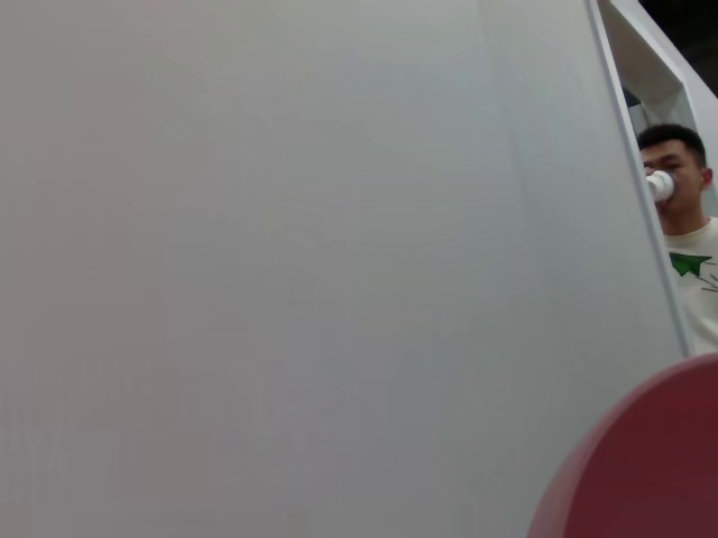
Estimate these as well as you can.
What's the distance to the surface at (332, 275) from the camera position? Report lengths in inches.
22.2 inches
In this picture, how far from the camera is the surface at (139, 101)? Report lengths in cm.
47.1 centimetres
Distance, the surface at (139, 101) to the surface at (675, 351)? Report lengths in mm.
1029 millimetres
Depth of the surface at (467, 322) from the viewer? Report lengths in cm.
69.7 centimetres
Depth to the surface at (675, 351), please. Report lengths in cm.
118.1 centimetres
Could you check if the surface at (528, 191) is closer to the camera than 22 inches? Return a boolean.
false
